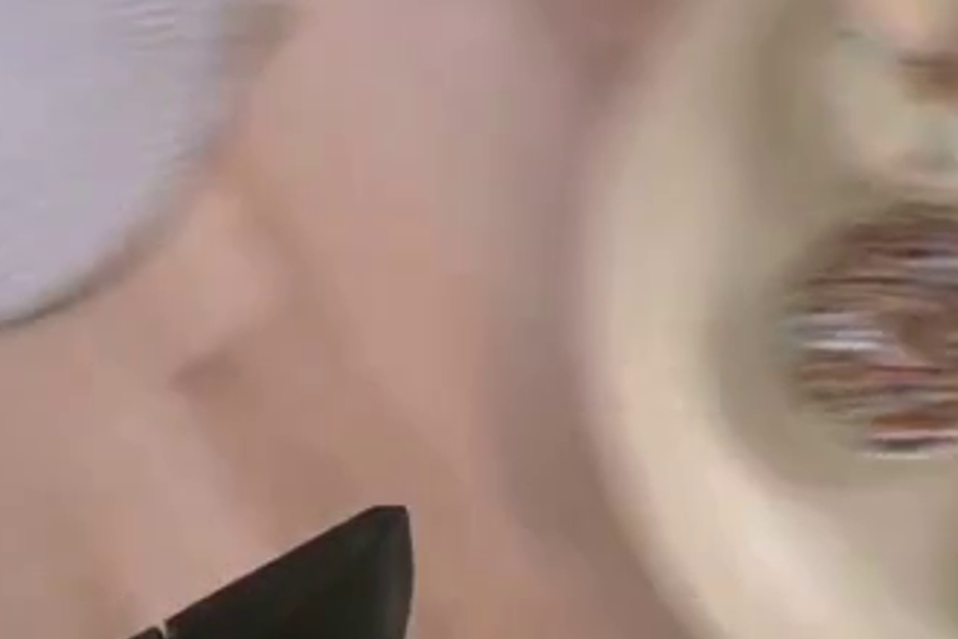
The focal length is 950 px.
Query: Hit the cream plate at (706, 451) sideways toward the farthest side edge of the frame. Which way is that, left or right?
Result: left
Query: Counting pixel columns from the left edge, does the donuts come before the middle column?
Result: no
Query: Hit the donuts sideways toward the nearest side edge of the frame. Which way is that, left or right?
Result: right
